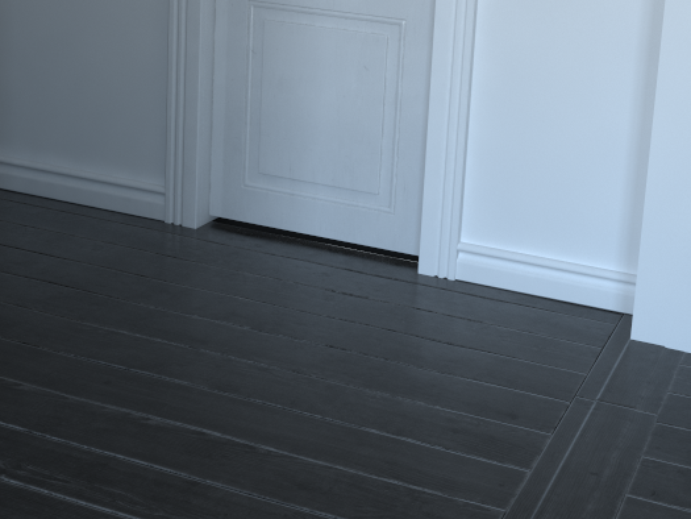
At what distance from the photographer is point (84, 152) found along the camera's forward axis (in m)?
4.10

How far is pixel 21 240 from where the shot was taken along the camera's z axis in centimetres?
380

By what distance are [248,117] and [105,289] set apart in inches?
29.6

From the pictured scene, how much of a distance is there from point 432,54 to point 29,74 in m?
1.52

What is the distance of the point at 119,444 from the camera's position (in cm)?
266

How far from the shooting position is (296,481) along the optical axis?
2.54 meters

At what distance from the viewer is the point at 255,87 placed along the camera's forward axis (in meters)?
3.80

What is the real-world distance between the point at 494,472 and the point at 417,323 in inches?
30.5

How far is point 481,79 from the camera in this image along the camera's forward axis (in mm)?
3389

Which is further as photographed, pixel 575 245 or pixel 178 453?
pixel 575 245

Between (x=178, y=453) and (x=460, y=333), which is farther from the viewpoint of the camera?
(x=460, y=333)

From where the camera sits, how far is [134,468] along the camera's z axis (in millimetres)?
2573

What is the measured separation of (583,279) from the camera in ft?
11.3

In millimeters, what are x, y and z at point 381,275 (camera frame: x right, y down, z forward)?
(110, 48, 3617)

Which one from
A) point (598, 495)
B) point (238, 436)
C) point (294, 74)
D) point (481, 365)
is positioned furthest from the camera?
point (294, 74)

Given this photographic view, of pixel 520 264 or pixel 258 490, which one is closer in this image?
pixel 258 490

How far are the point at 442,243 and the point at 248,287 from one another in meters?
0.60

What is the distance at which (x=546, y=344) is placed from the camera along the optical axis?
3.19 metres

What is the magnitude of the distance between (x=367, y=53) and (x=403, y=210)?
0.51 m

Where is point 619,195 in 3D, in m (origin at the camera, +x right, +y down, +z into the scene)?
(0.79, -0.18, 3.32)

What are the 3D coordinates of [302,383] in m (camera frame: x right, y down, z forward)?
(-0.10, 0.30, 2.94)

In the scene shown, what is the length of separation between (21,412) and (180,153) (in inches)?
52.0

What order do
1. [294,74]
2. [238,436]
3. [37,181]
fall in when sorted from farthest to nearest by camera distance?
[37,181], [294,74], [238,436]
